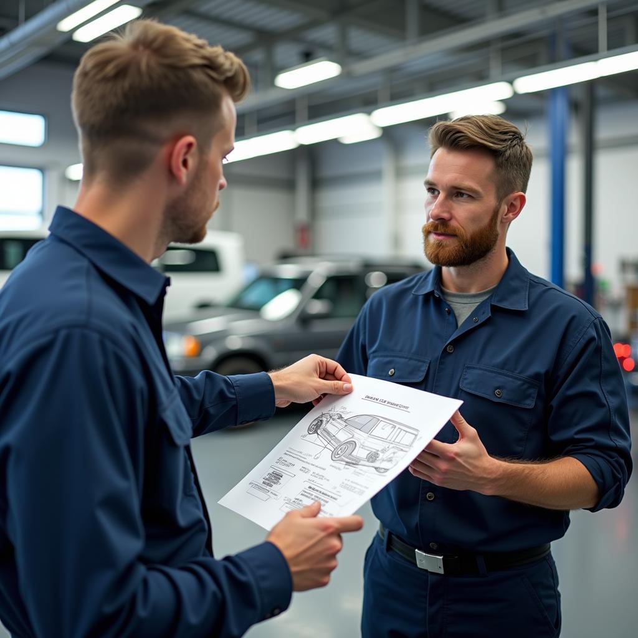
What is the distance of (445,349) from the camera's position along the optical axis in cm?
170

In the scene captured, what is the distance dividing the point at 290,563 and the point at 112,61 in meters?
0.85

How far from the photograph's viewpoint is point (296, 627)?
2943mm

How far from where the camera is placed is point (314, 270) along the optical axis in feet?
21.9

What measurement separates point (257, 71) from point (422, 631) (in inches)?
502

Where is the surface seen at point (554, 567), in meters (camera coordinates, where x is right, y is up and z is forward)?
(0.63, -0.67, 1.70)

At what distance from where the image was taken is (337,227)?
16.9 m

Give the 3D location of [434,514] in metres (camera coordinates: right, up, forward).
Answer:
(0.29, -0.49, 1.59)

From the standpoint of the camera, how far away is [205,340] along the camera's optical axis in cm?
593

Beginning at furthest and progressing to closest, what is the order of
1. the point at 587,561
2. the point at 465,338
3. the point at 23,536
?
1. the point at 587,561
2. the point at 465,338
3. the point at 23,536

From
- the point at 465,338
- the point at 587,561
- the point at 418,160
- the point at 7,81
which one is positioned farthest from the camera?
the point at 418,160

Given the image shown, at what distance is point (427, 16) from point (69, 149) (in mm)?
7489

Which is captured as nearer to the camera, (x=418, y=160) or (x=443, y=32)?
(x=443, y=32)

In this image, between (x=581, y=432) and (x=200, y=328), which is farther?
(x=200, y=328)

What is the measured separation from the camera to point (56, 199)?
12.5m

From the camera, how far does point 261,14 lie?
9945 millimetres

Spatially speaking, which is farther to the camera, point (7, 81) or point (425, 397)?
point (7, 81)

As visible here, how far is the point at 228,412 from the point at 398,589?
25.5 inches

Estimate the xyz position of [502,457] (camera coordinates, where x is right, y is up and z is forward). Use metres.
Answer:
(0.46, -0.35, 1.58)

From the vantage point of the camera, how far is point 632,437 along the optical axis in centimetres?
575

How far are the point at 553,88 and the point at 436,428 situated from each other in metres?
7.13

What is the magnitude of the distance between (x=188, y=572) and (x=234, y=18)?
10637 mm

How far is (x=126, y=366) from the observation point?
0.90 metres
